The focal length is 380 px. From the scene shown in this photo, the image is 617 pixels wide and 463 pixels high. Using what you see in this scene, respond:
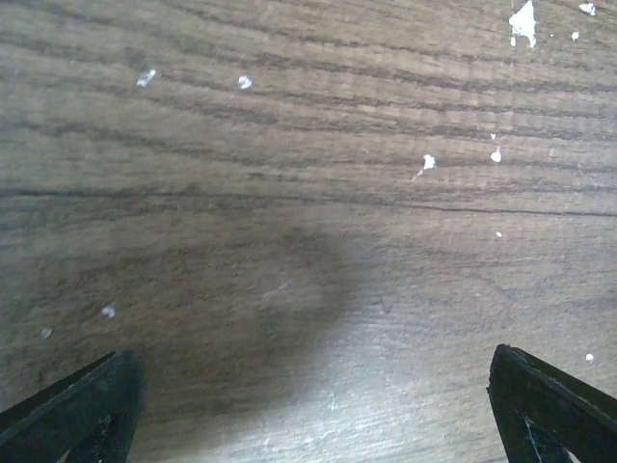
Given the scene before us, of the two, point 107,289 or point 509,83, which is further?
point 509,83

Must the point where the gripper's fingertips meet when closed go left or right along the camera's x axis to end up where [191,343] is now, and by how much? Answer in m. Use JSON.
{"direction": "left", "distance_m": 0.034}

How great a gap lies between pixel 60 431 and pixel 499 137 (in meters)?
0.161

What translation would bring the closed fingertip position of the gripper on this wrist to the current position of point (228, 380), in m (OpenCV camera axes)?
(-0.025, 0.007, 0.013)

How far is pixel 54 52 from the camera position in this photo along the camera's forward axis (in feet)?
0.302

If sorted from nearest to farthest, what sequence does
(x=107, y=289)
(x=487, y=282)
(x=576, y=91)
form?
(x=107, y=289) < (x=487, y=282) < (x=576, y=91)

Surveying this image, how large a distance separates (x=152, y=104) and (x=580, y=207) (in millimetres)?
176

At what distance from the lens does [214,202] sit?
10.6cm

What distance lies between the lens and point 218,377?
0.107 meters

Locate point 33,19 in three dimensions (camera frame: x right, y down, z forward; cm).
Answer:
(-6.8, -5.2, 9.0)

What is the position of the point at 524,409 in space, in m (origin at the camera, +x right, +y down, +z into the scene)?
(0.045, 0.037, 0.079)

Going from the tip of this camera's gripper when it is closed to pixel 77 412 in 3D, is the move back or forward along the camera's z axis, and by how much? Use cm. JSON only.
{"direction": "back", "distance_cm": 2.4}

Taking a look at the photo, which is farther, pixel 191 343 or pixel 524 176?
pixel 524 176

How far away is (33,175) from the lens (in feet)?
0.296

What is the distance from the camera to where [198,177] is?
0.344 ft

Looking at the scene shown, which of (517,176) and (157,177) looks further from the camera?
(517,176)

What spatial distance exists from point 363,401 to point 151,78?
11.6cm

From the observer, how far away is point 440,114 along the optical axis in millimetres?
136

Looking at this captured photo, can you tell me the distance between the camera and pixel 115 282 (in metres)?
0.097

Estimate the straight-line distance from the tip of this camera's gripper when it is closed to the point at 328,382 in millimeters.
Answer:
28

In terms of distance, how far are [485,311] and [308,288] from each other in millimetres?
74

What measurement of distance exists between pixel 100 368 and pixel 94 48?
7.8 cm

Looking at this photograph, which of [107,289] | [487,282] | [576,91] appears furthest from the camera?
[576,91]

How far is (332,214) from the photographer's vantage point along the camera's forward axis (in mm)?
120

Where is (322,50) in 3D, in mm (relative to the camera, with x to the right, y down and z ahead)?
(3, -58, 119)

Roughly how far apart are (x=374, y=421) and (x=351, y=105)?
10.5 centimetres

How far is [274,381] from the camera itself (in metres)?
0.113
